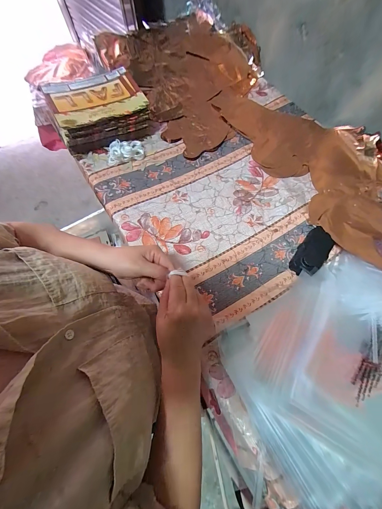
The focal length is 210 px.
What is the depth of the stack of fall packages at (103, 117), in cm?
52.2
